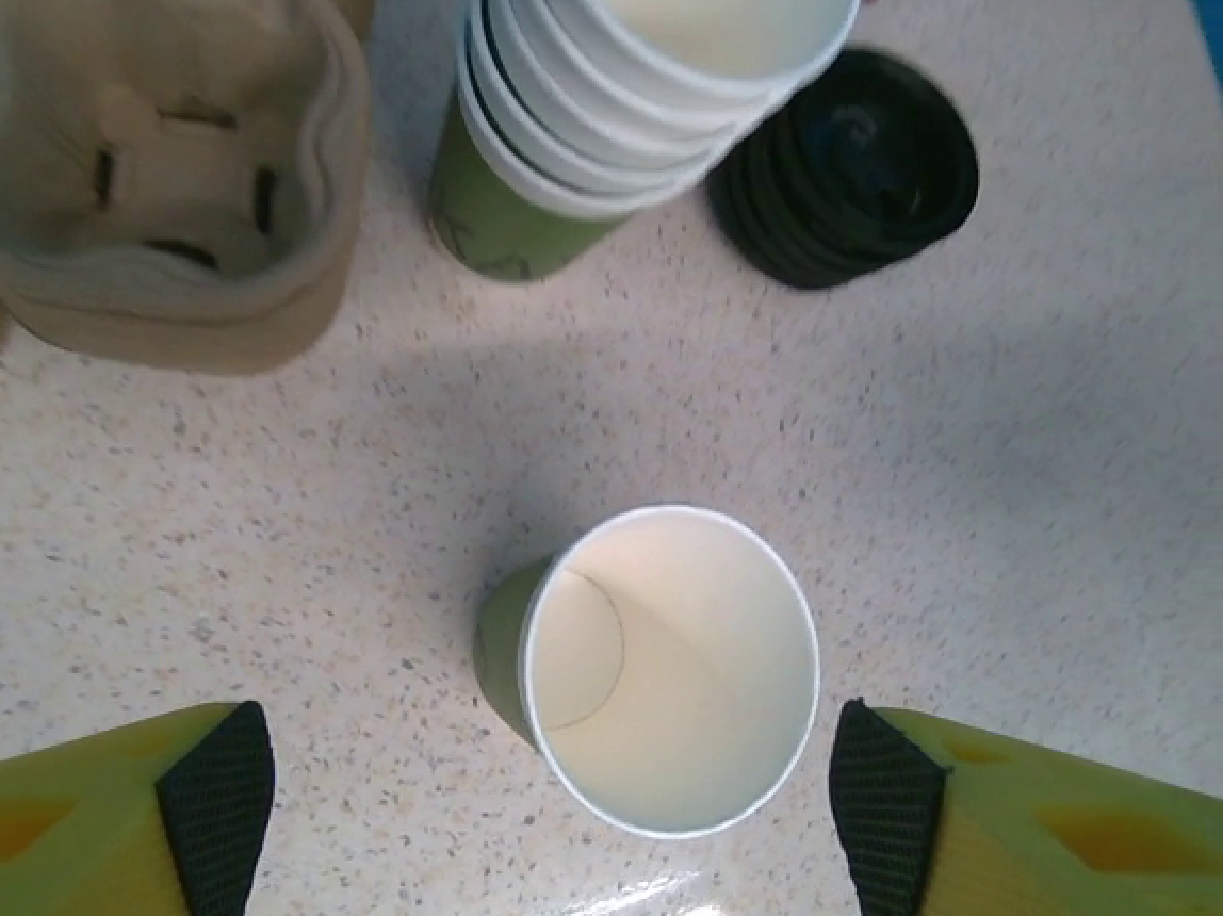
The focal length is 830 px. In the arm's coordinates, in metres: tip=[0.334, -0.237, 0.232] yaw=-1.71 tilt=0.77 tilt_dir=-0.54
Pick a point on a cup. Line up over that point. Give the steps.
Cup: pixel (653, 657)
Going straight down, the gripper lands at: (334, 663)
Error right in the picture ≈ 0.112 m
Error up in the picture ≈ 0.004 m
Picture right, in the arm's axes = (cos(yaw), sin(yaw)) = (cos(-1.71), sin(-1.71)) = (-0.139, -0.990)
Picture up, in the arm's axes = (-sin(yaw), cos(yaw)) = (0.990, -0.139)
Move = error right · picture right + error up · picture up = 0.112 · (-0.139, -0.990) + 0.004 · (0.990, -0.139) = (-0.012, -0.111) m
Goal = tip + move = (0.334, -0.237) + (-0.012, -0.111) = (0.322, -0.348) m
Distance to move = √((-0.012)² + (-0.111)²) = 0.112 m
Already lined up (within 0.02 m)? 0.112 ≥ 0.02, so no
